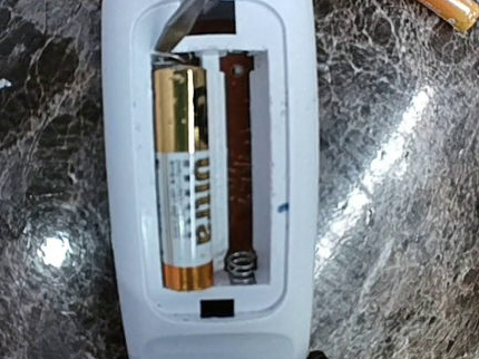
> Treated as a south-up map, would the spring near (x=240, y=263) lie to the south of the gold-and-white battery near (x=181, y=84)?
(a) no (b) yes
a
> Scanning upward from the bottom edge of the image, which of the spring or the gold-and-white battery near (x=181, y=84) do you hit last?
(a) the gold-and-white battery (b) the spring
a
